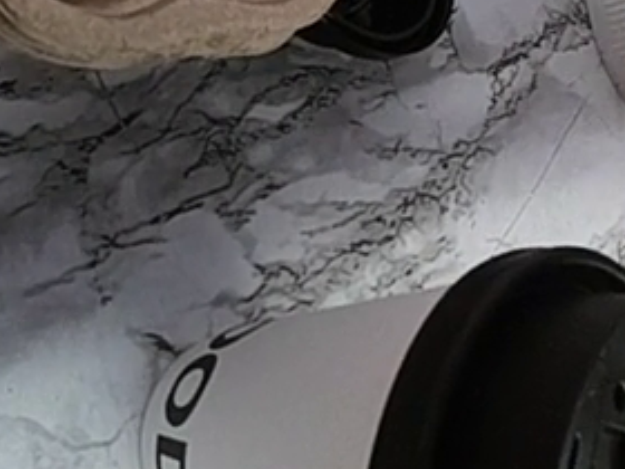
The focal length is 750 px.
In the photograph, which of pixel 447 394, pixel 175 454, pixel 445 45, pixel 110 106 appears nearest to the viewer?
pixel 447 394

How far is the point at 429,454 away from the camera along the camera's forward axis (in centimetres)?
9.9

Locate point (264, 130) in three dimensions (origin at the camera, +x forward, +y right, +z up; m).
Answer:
(0.224, -0.014, 0.031)

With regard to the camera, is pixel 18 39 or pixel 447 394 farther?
pixel 18 39

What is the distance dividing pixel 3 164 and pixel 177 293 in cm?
5.8

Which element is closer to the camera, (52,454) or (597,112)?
(52,454)

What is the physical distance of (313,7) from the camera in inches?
6.67

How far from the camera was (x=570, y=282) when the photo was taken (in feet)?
0.39

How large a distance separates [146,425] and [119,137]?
0.07 metres

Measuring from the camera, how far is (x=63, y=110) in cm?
18.5

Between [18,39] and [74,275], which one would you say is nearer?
[18,39]

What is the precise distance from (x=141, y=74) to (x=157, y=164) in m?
0.03

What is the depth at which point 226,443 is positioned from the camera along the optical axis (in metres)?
0.14

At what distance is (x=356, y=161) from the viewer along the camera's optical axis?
24.6cm

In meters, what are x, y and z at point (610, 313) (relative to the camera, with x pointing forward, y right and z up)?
(0.108, 0.045, -0.012)

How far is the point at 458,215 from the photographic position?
0.28 metres

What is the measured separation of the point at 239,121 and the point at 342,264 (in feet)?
0.18

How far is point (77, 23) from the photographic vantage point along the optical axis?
13.1 centimetres

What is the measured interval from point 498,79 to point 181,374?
189mm

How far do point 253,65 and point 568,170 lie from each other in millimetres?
169

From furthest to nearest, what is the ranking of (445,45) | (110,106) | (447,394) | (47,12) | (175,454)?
(445,45) > (110,106) > (175,454) > (47,12) > (447,394)

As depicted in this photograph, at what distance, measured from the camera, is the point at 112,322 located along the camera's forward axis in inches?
7.38

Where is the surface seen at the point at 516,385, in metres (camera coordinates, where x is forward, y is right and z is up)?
(0.102, 0.029, -0.021)
